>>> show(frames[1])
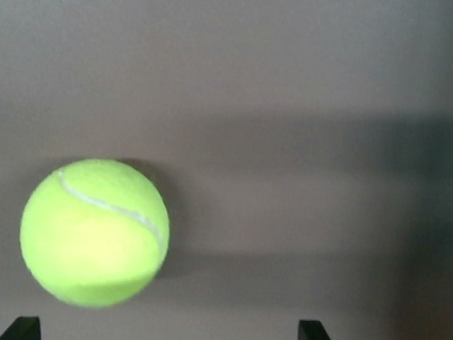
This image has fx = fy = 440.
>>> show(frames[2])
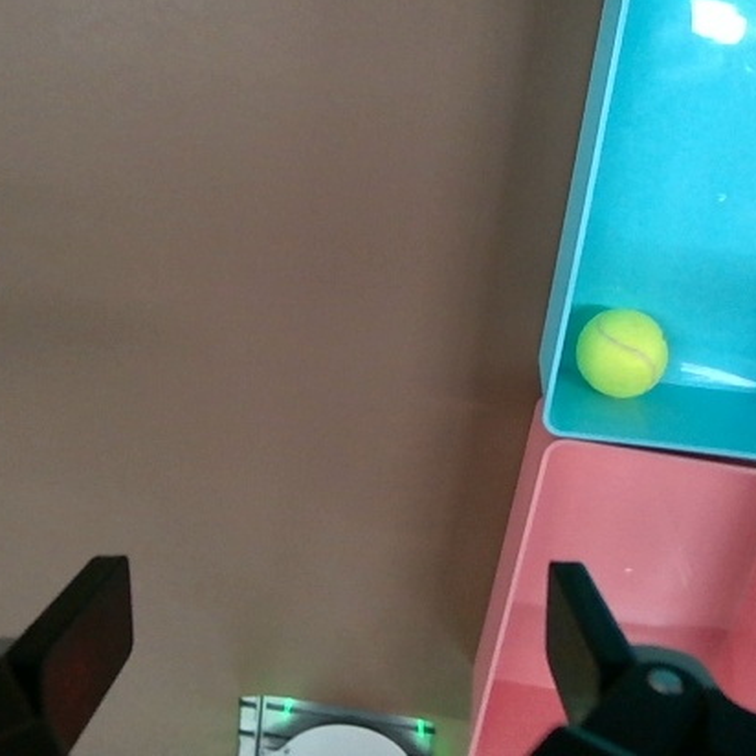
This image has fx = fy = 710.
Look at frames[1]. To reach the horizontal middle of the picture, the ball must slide right.
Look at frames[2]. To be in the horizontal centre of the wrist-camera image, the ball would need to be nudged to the left.
